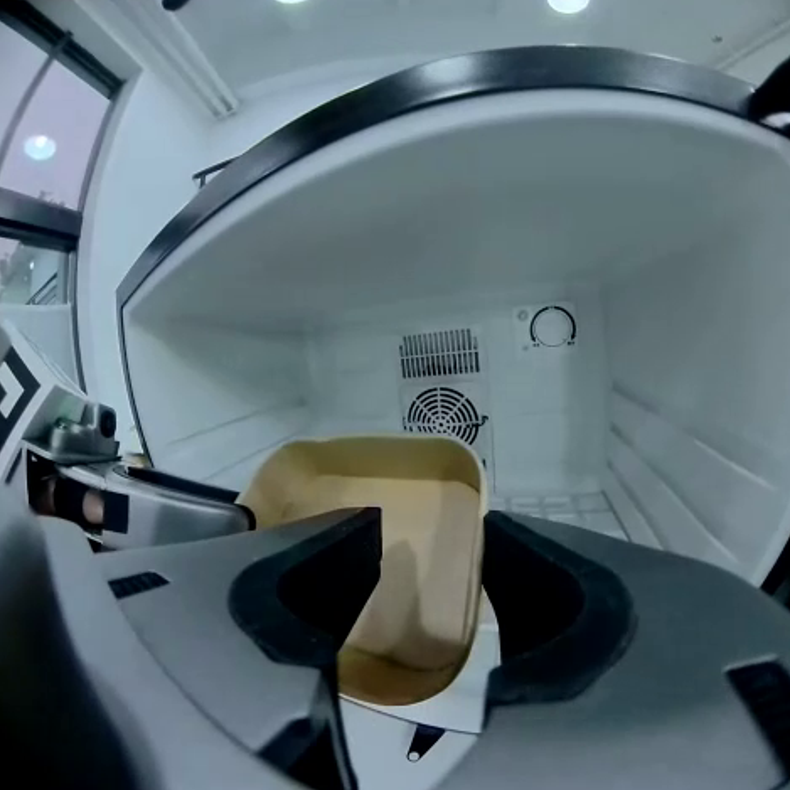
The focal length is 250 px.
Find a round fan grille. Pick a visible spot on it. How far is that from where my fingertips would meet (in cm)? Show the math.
Where the fingertips would meet: at (410, 510), depth ≈ 10.7 cm
Round fan grille: at (437, 410), depth ≈ 27.3 cm
Ahead = object depth − fingertip depth = 27.3 − 10.7 = 16.6 cm
Right of the fingertips ≈ 1.9 cm
Down from the fingertips ≈ -3.1 cm
Total distance = √(ahead² + right² + down²) = √(16.6² + 1.9² + (-3.1)²) = 17.0 cm
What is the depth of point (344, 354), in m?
0.305
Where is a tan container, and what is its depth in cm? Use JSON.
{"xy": [427, 558], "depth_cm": 11.3}
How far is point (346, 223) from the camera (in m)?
0.093
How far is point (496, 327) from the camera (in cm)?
25.0
